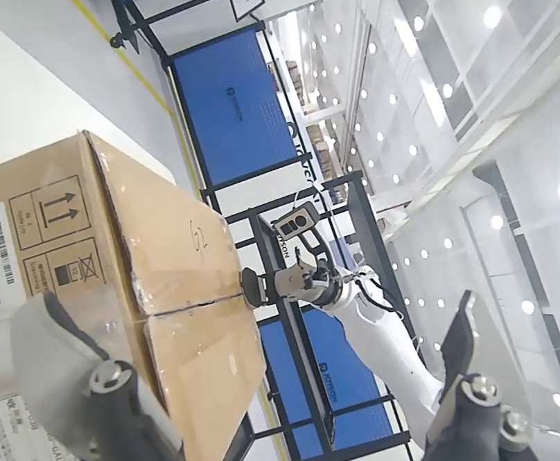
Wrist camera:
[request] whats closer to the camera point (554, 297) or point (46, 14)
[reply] point (46, 14)
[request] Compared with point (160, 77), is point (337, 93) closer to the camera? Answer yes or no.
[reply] no
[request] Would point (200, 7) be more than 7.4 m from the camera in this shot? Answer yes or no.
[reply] no
